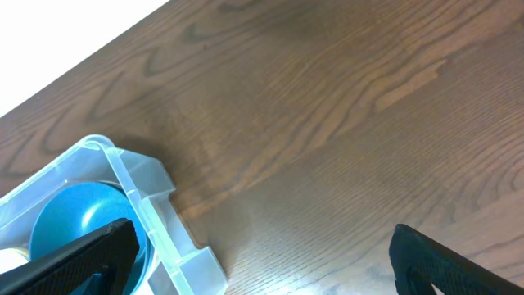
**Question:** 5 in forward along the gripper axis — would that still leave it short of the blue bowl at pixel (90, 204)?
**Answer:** yes

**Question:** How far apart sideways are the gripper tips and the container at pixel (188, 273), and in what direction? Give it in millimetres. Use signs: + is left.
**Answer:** +85

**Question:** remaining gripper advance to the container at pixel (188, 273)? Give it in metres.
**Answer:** 0.150

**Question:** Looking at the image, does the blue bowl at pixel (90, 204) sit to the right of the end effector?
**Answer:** no

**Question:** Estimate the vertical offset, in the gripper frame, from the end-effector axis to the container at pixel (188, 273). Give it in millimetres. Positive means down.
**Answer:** +196

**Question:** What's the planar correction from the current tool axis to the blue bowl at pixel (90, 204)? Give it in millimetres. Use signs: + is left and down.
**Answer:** [+253, +169]

